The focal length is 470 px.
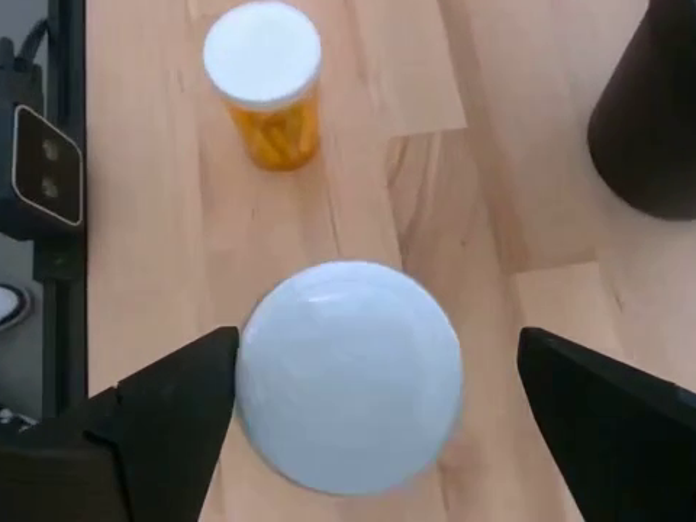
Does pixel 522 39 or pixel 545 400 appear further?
pixel 522 39

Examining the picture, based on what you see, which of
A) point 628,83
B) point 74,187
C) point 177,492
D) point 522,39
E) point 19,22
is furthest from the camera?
point 19,22

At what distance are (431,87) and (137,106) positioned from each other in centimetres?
15.6

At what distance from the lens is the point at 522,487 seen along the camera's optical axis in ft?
0.66

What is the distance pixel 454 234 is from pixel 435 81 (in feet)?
0.28

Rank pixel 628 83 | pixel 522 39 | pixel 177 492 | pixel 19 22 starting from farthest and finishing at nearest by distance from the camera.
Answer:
pixel 19 22 > pixel 522 39 > pixel 628 83 > pixel 177 492

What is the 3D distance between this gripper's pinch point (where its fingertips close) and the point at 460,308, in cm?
12.0

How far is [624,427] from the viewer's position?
7.4 cm

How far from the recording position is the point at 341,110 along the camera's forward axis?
246 mm

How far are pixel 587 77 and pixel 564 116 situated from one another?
2.8 cm

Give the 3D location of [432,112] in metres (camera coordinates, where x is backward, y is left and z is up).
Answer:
(-0.246, -0.044, 0.077)

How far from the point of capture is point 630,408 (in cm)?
7.3

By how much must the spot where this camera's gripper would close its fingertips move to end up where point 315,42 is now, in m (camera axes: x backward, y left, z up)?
(-0.070, 0.021, 0.102)

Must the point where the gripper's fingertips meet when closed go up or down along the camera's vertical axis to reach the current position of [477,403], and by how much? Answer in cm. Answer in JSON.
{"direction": "down", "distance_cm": 4.5}

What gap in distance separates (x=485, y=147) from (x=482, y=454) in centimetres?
14.7

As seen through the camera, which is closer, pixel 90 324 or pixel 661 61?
pixel 661 61

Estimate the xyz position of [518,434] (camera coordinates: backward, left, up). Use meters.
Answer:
(-0.207, -0.075, -0.076)

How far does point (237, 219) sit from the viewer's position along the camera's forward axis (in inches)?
9.07

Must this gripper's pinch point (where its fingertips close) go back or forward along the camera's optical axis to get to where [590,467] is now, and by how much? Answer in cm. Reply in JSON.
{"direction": "back", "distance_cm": 2.7}

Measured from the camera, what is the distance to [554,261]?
8.93 inches

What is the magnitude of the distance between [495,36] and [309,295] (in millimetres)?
223

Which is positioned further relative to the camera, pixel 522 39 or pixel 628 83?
pixel 522 39

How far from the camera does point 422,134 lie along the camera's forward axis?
0.796ft

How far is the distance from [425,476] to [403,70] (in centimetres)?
20.1

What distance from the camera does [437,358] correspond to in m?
0.10

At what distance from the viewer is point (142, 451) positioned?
6.4 centimetres

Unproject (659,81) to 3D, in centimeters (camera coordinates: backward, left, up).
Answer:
(-16.9, -11.1, 6.4)
